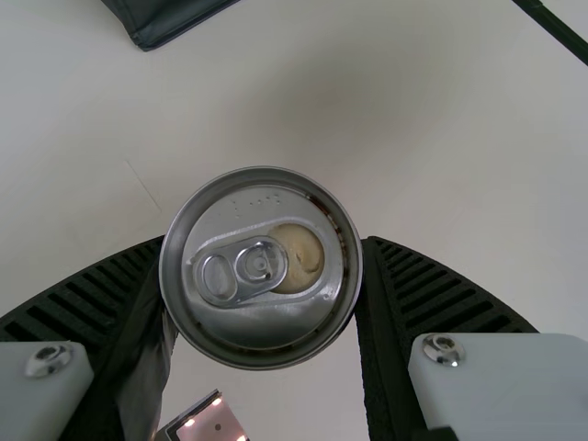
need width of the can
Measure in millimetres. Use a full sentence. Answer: To fit around the can, the fingers should spread 58 millimetres.
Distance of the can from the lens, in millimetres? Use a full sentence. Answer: The distance from the camera to the can is 97 millimetres.
